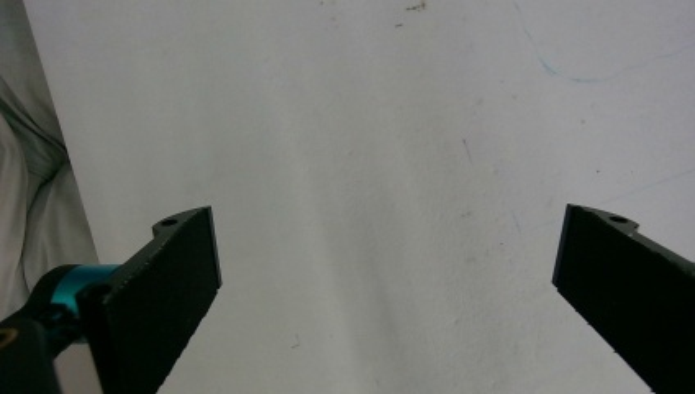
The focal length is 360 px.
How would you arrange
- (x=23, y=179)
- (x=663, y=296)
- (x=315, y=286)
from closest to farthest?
(x=663, y=296) < (x=315, y=286) < (x=23, y=179)

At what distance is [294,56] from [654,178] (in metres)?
0.24

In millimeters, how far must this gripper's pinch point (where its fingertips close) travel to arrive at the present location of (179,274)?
58

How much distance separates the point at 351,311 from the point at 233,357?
7.6 centimetres

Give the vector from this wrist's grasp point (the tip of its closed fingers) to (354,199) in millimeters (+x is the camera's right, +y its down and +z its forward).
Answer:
(-4, -5, 107)

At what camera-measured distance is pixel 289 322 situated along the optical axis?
214 mm

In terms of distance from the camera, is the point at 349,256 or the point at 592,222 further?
the point at 349,256

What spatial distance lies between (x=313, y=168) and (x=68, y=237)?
0.27 metres

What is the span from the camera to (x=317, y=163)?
0.724ft

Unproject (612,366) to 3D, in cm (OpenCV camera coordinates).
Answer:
(15.9, 10.2, 21.2)

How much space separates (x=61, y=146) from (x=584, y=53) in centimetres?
49.1

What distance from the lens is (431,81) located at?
22.4 cm

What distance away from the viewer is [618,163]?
0.720ft

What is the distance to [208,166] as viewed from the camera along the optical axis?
0.725 feet

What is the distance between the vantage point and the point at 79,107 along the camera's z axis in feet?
0.74

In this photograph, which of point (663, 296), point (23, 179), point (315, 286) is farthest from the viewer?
point (23, 179)

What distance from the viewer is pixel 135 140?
0.731ft

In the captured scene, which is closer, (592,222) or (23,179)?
(592,222)

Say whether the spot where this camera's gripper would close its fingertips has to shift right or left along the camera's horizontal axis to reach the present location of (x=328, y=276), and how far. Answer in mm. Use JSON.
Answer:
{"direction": "left", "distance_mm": 20}

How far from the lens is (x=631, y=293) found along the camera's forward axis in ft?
0.24

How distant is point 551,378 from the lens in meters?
0.21

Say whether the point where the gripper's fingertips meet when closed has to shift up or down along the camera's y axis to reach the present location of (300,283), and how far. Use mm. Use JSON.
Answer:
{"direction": "down", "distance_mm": 46}

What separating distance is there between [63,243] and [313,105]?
0.928 feet

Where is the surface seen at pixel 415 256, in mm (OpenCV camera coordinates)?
(42, 37, 216)

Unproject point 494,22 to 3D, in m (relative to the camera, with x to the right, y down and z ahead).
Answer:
(0.094, -0.111, 0.226)

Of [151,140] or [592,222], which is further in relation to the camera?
[151,140]

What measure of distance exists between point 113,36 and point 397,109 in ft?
0.62
